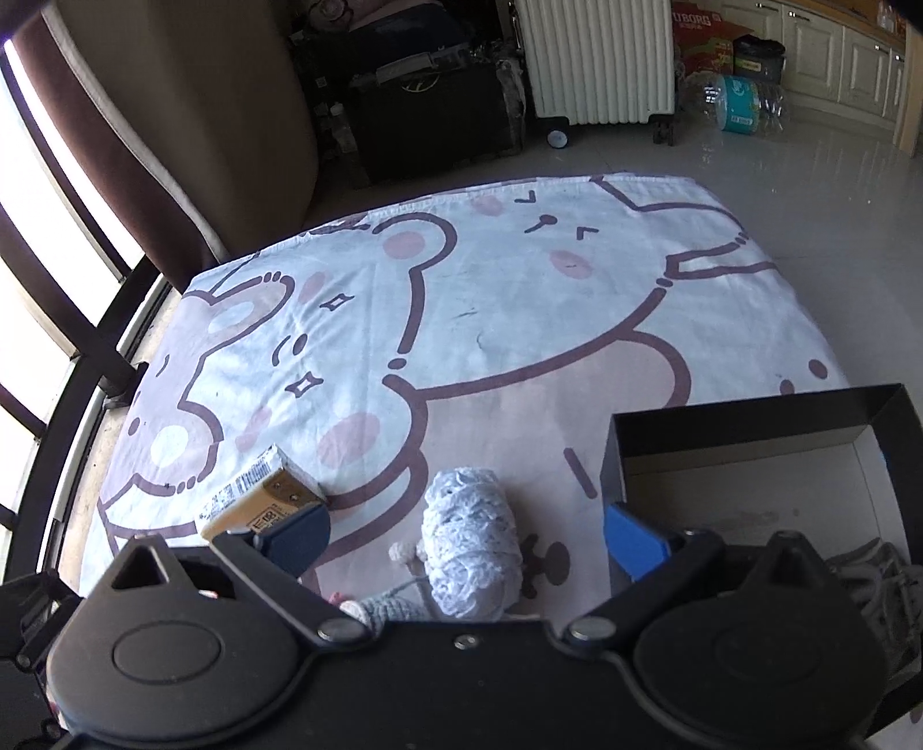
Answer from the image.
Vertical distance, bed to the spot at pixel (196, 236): 53 mm
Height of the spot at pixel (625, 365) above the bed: 0 mm
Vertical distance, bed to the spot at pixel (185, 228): 73 mm
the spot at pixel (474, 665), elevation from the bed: 173 mm
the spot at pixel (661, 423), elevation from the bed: 59 mm
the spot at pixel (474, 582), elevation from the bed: 38 mm
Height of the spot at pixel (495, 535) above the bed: 34 mm
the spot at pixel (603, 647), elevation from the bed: 168 mm
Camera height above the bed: 233 mm
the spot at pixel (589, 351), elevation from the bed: 0 mm
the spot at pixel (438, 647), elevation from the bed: 172 mm
